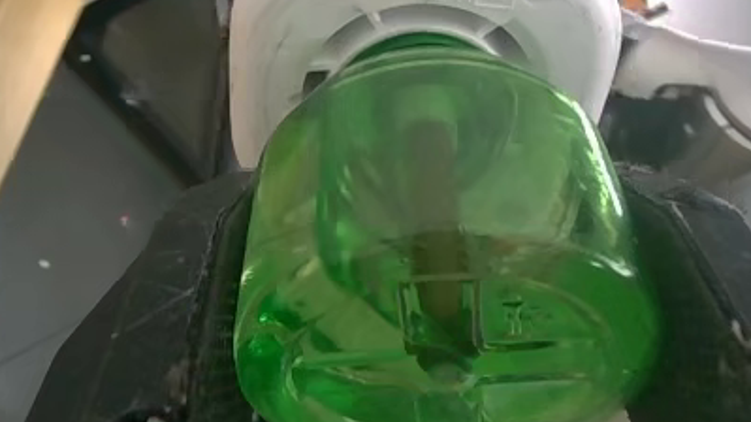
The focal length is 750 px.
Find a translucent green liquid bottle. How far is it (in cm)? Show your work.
Location: (445, 308)
Edge pixels: (247, 249), (631, 249)
Size in pixels = 631 - 247 = 384 px
True size: about 3.7 cm
Depth = focal length * true size / size in pixels = 750 * 3.7 / 384 = 7.2 cm
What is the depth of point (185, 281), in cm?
6.9
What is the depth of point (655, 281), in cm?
7.3
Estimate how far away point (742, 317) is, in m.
0.062
